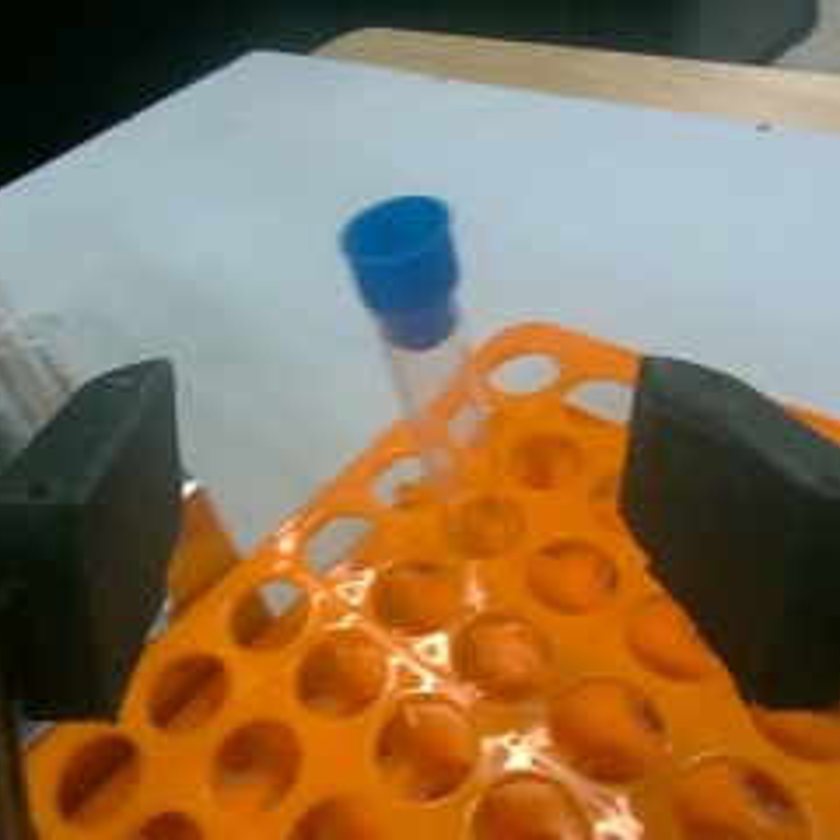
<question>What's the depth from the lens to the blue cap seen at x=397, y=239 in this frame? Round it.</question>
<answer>Approx. 0.11 metres</answer>
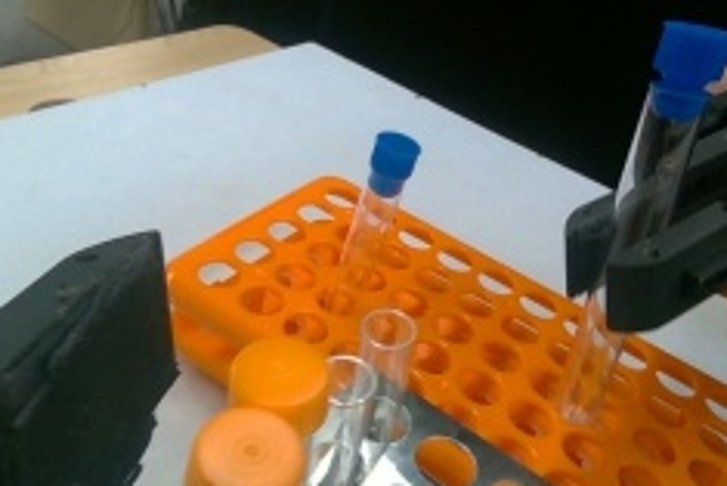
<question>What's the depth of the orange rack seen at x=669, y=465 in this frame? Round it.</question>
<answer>Approx. 0.25 metres</answer>
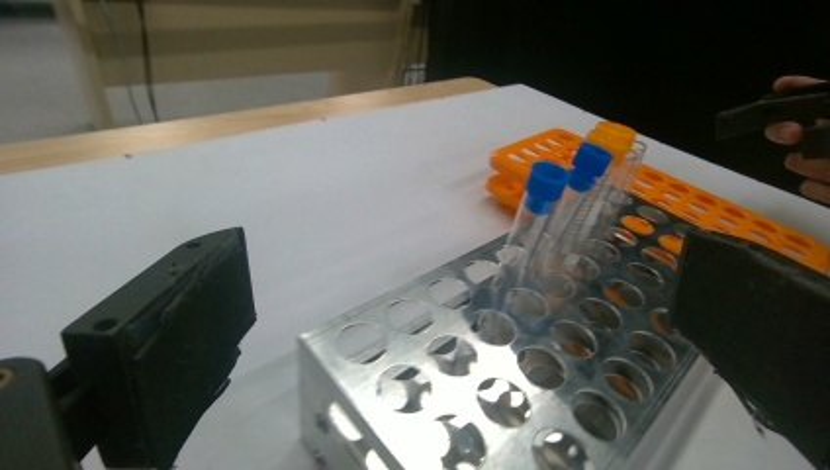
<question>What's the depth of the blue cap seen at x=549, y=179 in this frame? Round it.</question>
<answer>Approx. 0.18 metres</answer>
